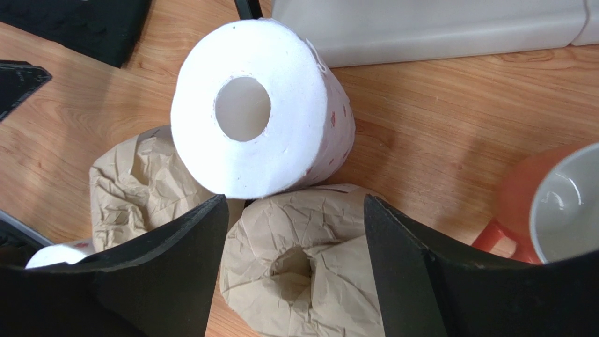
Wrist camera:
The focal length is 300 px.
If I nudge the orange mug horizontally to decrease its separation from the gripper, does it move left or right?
left
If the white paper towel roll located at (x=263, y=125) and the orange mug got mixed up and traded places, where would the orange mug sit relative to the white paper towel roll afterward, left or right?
left
